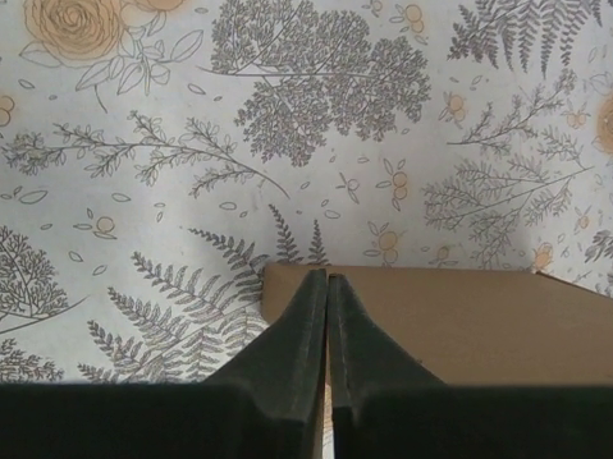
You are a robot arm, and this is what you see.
How far into the scene is the surface at (352, 58), counting from the camera, in cm? Digits only. 29.9
How far into the scene is the surface at (499, 18), counting from the camera, in cm? Digits only. 33.6
How far into the scene is the surface at (397, 47), counting from the camera, in cm? Digits only. 30.9
